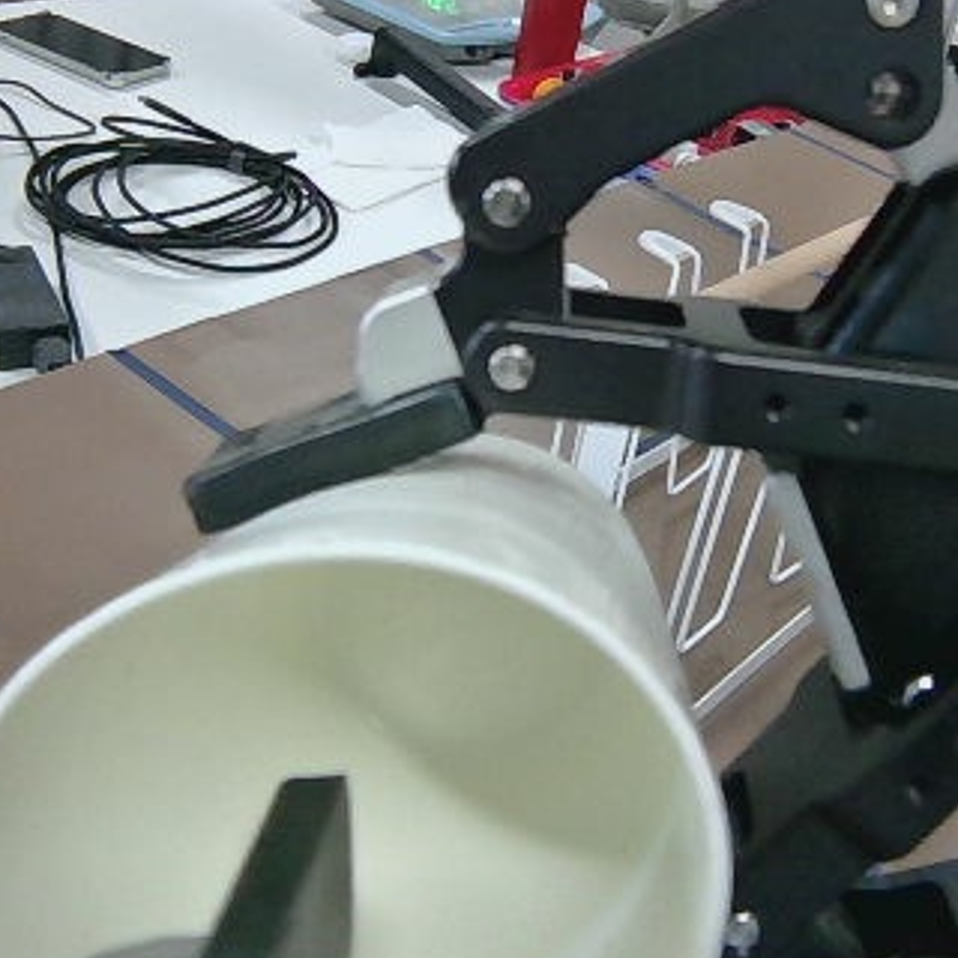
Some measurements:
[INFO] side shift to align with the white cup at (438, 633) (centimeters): left 3.2
